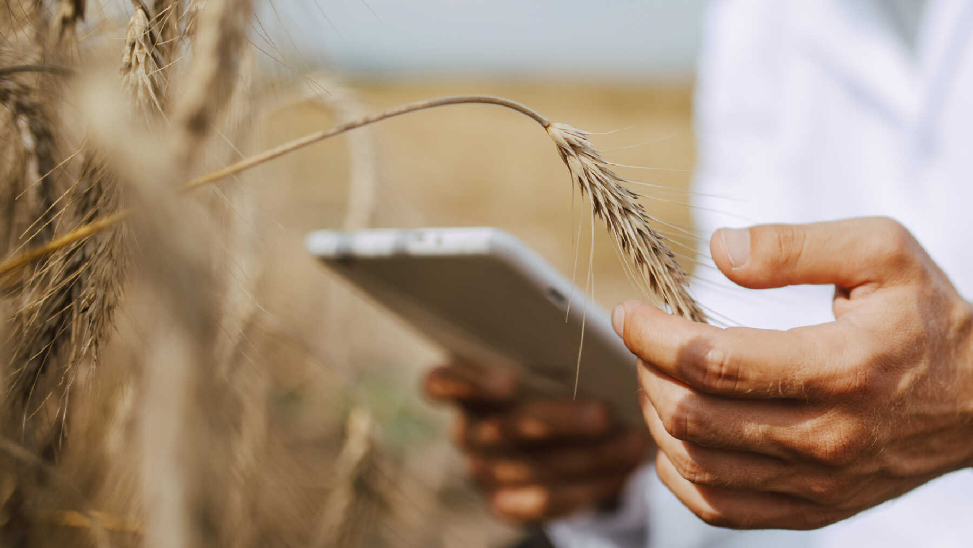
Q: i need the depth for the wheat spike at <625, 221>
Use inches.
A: 8.0 inches
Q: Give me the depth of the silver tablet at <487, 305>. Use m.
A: 0.328 meters
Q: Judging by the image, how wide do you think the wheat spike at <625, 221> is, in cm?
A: 1.4 centimeters
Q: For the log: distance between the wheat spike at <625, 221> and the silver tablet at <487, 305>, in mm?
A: 137 millimeters
